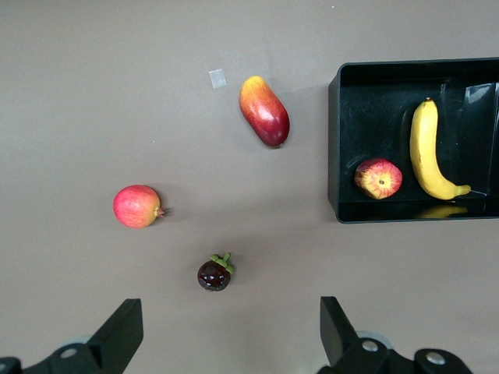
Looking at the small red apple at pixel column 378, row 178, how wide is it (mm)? 73 mm
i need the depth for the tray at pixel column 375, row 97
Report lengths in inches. 21.2 in
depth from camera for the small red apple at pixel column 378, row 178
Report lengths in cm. 50.1 cm
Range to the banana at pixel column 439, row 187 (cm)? 53.1 cm
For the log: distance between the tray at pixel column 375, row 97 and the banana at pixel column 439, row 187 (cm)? 19.6 cm
